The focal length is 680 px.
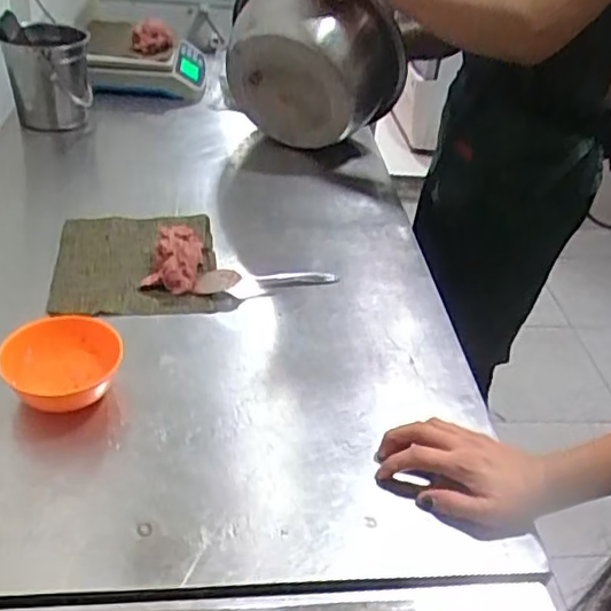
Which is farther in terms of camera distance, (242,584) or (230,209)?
(230,209)

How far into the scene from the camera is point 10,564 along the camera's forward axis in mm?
493

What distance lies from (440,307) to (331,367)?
0.172 meters

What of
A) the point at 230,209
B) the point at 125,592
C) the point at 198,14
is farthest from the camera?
the point at 198,14

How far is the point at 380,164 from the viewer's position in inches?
43.02

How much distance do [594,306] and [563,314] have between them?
12.4 centimetres

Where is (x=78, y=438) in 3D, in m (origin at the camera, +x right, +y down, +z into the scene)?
(-0.202, 0.118, 0.604)

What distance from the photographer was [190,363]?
69.1 centimetres

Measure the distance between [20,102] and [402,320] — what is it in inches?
29.80

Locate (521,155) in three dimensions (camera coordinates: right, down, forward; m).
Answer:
(0.314, -0.219, 0.989)

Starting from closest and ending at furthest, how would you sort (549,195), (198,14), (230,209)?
(230,209) → (549,195) → (198,14)

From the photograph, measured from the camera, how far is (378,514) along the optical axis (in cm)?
55.7

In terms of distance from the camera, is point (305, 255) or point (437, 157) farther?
point (437, 157)

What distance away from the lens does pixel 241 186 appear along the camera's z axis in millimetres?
988

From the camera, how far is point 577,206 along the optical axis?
1.087m

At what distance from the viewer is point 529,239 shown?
1.097m

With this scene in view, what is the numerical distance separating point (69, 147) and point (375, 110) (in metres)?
0.471

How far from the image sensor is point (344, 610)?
0.440 meters

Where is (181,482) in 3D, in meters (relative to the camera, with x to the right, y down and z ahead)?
(-0.103, 0.147, 0.565)

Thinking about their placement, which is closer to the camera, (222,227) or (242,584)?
(242,584)

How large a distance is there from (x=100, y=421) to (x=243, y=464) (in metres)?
0.140

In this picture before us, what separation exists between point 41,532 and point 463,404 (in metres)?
0.391

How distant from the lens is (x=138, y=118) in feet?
3.911
